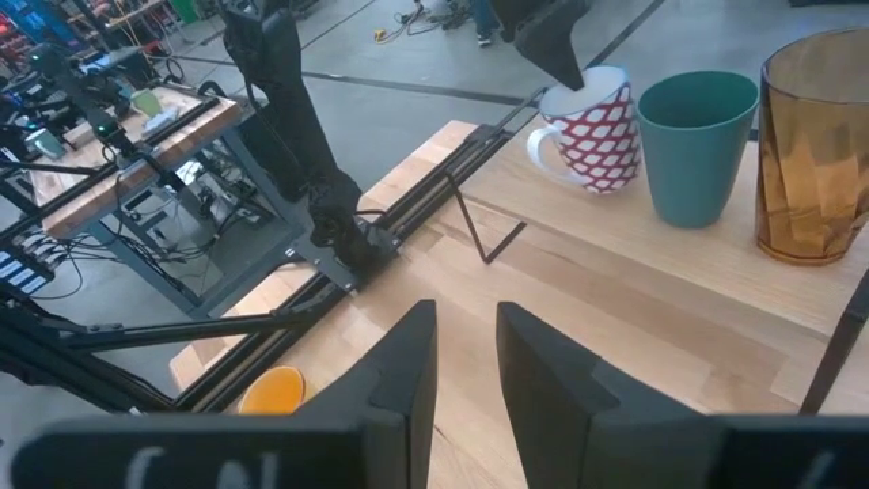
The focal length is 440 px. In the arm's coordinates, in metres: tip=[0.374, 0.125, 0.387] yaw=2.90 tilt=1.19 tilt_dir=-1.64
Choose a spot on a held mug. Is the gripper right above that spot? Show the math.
Held mug: pixel (591, 129)
Where the gripper would land: below the picture
Error right in the picture ≈ 0.075 m
Error up in the picture ≈ 0.296 m
Picture right, in the arm's axes = (cos(yaw), sin(yaw)) = (cos(2.90), sin(2.90)) = (-0.971, 0.239)
Picture up, in the arm's axes = (-sin(yaw), cos(yaw)) = (-0.239, -0.971)
Move = error right · picture right + error up · picture up = 0.075 · (-0.971, 0.239) + 0.296 · (-0.239, -0.971) = (-0.144, -0.269) m
Goal = tip + move = (0.374, 0.125) + (-0.144, -0.269) = (0.230, -0.144) m
Distance to move = √((-0.144)² + (-0.269)²) = 0.305 m
Lined up (within 0.02 m)? 0.305 ≥ 0.02, so no
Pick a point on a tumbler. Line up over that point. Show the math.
Tumbler: pixel (815, 151)
Where the gripper would land: below the picture
Error right in the picture ≈ 0.187 m
Error up in the picture ≈ 0.174 m
Picture right, in the arm's axes = (cos(yaw), sin(yaw)) = (cos(2.90), sin(2.90)) = (-0.971, 0.239)
Picture up, in the arm's axes = (-sin(yaw), cos(yaw)) = (-0.239, -0.971)
Move = error right · picture right + error up · picture up = 0.187 · (-0.971, 0.239) + 0.174 · (-0.239, -0.971) = (-0.223, -0.124) m
Goal = tip + move = (0.374, 0.125) + (-0.223, -0.124) = (0.151, 0.001) m
Distance to move = √((-0.223)² + (-0.124)²) = 0.255 m
Lined up already (within 0.02 m)? 0.255 ≥ 0.02, so no
